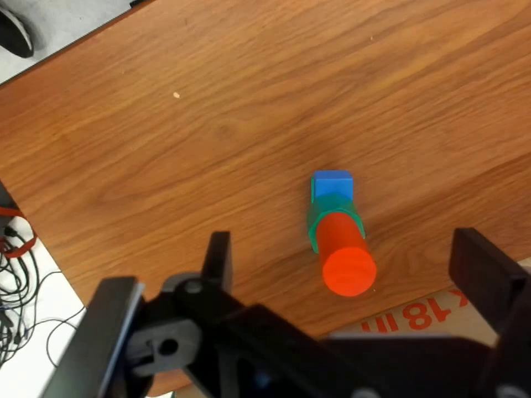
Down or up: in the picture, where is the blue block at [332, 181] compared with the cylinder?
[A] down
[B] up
B
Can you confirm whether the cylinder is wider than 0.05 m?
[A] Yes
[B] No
B
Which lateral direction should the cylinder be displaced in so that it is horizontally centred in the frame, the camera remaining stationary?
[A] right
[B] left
B
